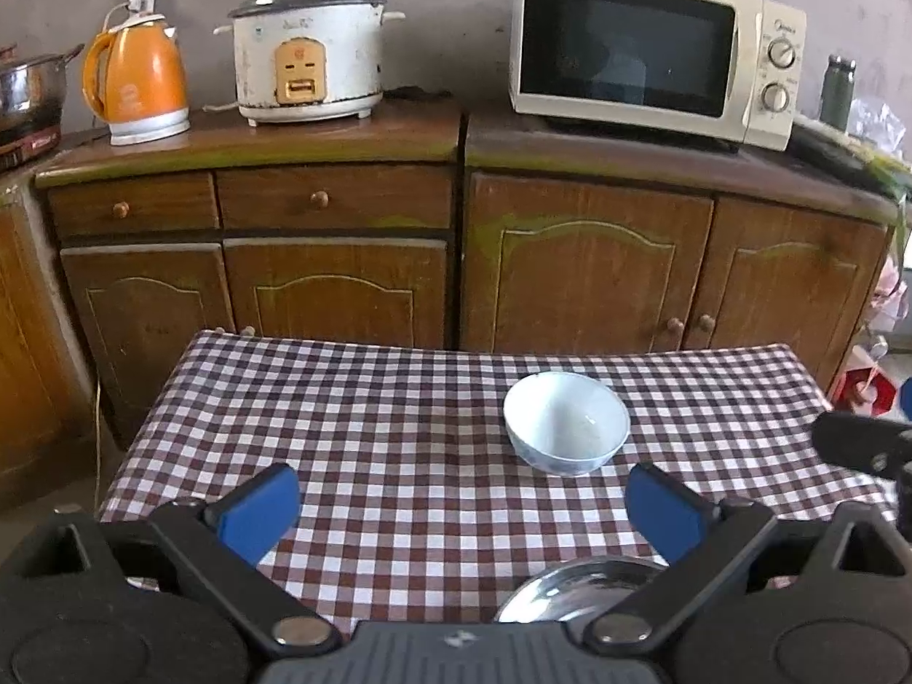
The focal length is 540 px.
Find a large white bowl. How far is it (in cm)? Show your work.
Position in the image: (565, 422)
Opposite edges: (505, 423), (629, 423)
Size in pixels = 629 - 505 = 124 px
Real size ≈ 12.7 cm
Distance from the camera = focal length * real size / size in pixels = 540 * 12.7 / 124 = 55.3 cm
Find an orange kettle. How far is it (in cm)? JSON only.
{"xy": [137, 89], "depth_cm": 75.2}
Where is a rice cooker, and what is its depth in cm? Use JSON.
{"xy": [306, 47], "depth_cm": 72.8}
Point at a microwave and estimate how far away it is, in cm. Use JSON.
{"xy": [610, 44], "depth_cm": 68.5}
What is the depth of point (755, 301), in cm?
81.6
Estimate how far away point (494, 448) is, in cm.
57.6
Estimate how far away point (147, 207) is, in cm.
76.4
